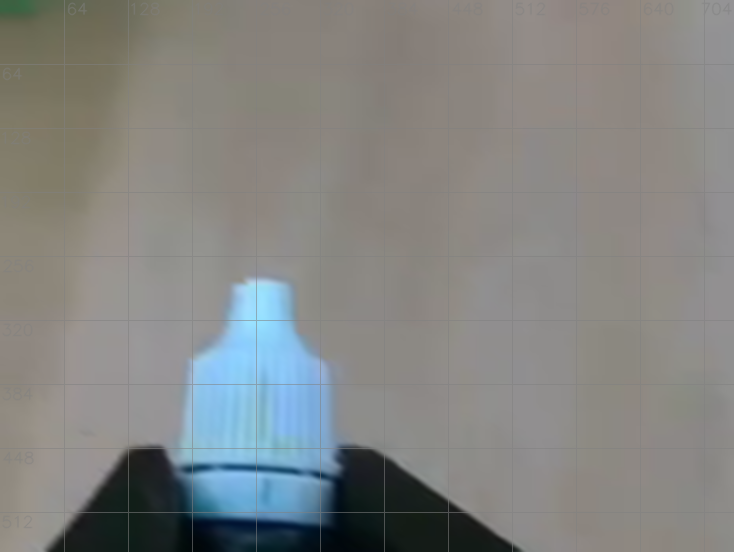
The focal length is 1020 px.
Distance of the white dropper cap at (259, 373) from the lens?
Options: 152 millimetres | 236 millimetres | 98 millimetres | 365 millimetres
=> 98 millimetres
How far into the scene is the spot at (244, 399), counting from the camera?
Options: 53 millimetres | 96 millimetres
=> 96 millimetres
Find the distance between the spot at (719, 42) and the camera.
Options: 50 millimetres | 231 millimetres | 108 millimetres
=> 231 millimetres
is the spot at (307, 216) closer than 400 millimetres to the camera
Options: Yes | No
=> Yes
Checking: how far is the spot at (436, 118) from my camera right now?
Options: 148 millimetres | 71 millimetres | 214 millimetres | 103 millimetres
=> 214 millimetres
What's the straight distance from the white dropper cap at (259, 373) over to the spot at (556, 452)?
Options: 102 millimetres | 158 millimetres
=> 102 millimetres
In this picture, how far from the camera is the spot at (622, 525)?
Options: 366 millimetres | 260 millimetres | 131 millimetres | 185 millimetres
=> 185 millimetres
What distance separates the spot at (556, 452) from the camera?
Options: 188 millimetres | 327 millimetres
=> 188 millimetres
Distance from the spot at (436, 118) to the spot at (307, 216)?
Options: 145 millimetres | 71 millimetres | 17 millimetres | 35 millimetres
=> 35 millimetres
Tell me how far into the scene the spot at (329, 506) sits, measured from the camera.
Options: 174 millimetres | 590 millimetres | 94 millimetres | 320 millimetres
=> 94 millimetres
